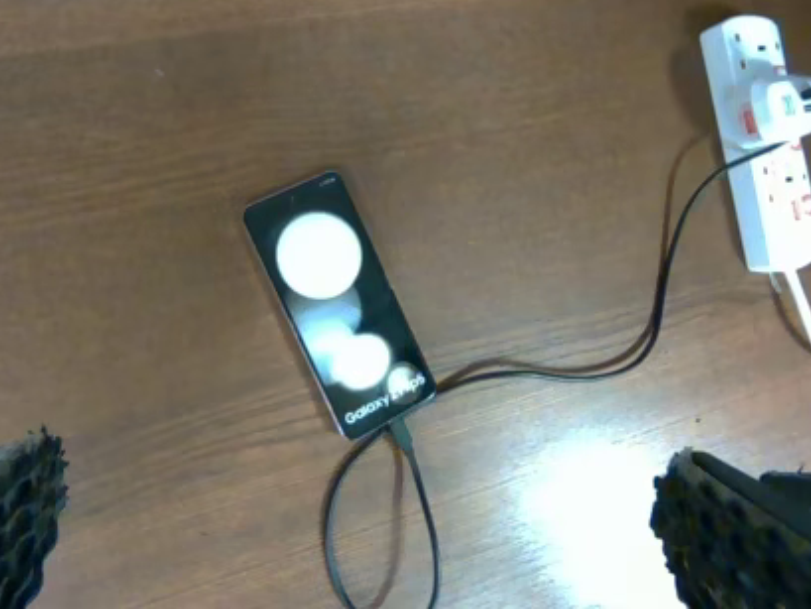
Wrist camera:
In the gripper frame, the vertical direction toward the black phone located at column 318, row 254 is down.
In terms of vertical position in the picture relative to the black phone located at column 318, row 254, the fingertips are further down.
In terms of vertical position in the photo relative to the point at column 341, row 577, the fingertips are further up.
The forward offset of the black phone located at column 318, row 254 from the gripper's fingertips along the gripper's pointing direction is 30.2 centimeters.
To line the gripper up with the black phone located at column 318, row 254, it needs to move 3.6 centimeters left.
